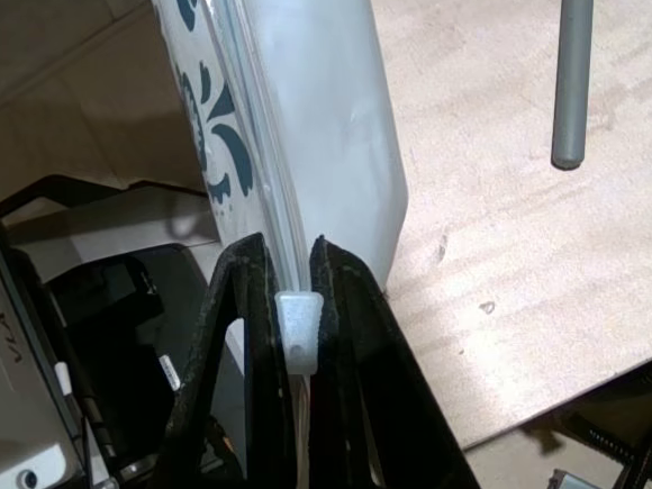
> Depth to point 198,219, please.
Maybe 83.3 centimeters.
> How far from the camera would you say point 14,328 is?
It's roughly 39.1 centimeters from the lens.
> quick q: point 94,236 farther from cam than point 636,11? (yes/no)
Yes.
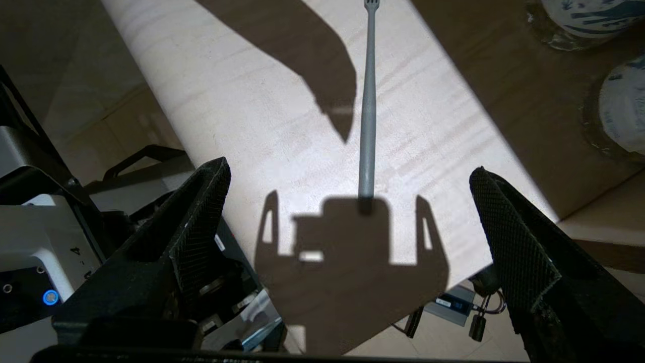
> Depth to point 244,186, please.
Maybe 23.7 centimeters.
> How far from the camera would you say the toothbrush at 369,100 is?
It's roughly 23.5 centimeters from the lens.
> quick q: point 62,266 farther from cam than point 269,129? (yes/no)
Yes.
